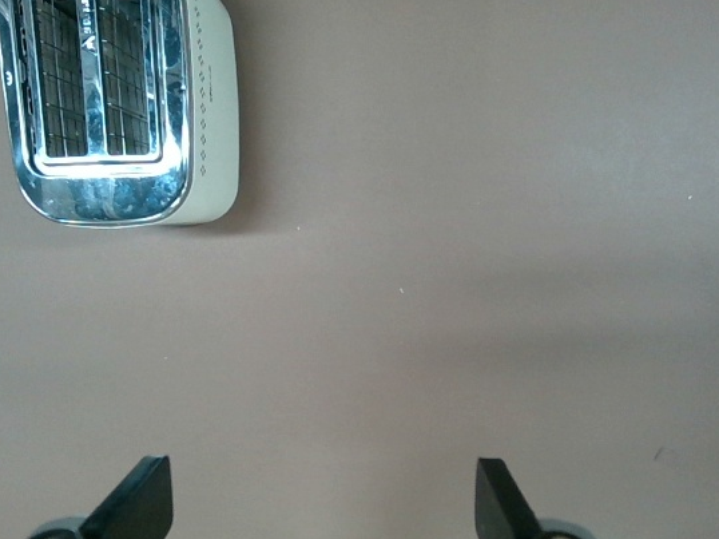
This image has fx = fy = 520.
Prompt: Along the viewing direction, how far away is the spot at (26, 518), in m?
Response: 0.641 m

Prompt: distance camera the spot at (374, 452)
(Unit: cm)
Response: 62.3 cm

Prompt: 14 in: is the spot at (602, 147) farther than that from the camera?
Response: yes

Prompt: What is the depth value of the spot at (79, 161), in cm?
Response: 43.1 cm

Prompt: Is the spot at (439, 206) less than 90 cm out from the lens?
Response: yes

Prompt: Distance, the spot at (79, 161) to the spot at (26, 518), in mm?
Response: 499 mm

